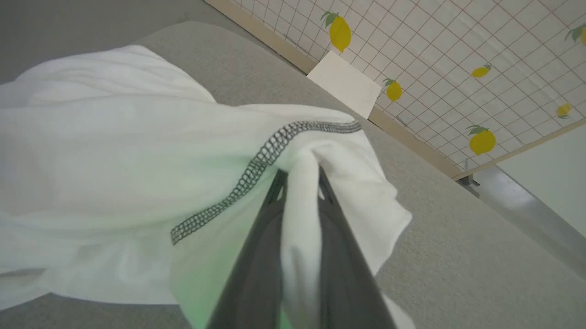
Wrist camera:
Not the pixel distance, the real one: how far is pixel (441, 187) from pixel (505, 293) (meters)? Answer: 0.138m
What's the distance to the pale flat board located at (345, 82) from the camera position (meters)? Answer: 0.706m
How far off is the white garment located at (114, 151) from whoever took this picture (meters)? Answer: 0.153m
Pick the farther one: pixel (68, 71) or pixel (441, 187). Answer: pixel (441, 187)
